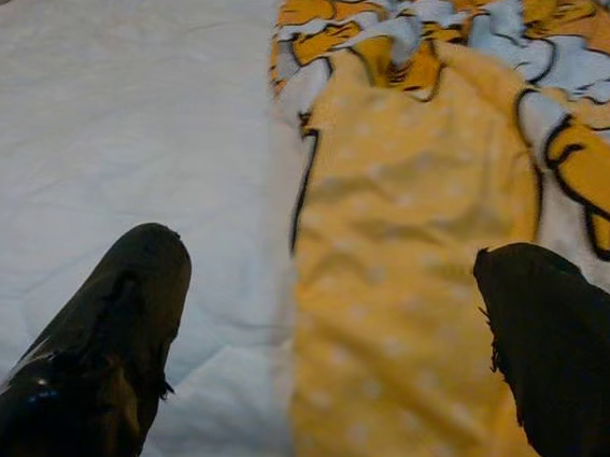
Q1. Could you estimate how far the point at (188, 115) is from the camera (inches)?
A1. 18.8 in

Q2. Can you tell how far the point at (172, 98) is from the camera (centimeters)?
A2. 51.7 cm

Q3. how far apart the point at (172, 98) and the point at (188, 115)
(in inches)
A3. 2.3 in

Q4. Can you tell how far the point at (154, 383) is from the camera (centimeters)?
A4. 7.7 cm

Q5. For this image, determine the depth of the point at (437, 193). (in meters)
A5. 0.276 m

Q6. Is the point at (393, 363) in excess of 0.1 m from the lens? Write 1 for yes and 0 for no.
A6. 1

